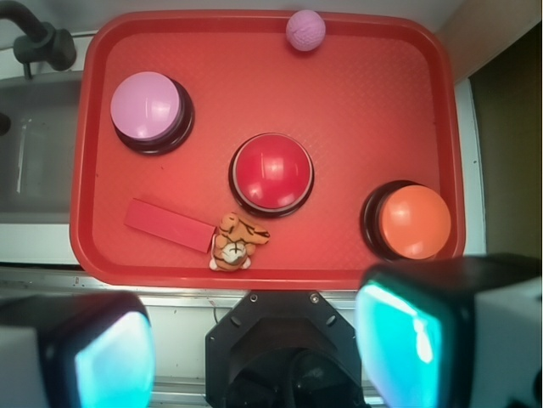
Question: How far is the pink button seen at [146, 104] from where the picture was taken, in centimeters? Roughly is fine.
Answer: 27 cm

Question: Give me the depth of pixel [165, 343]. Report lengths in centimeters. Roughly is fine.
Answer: 28 cm

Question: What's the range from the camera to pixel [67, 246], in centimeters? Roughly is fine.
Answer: 30 cm

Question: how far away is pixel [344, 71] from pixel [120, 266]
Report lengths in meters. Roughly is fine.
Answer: 0.32 m

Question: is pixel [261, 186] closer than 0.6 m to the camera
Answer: yes

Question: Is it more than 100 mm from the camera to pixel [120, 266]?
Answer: yes

